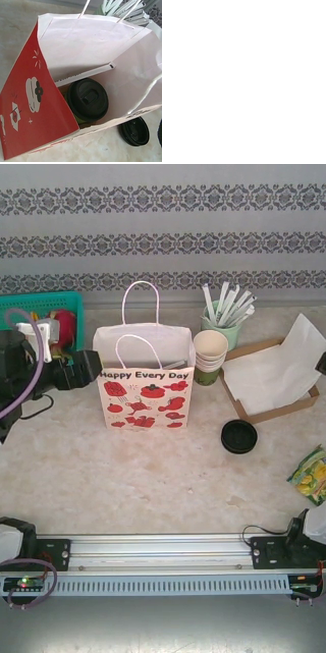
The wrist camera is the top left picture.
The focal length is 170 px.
To bring the tool in line with the takeout coffee at 86,99, nudge it right.
Straight-line range from the fingertips to the red-and-white paper bag at 29,100: 12.1 centimetres.
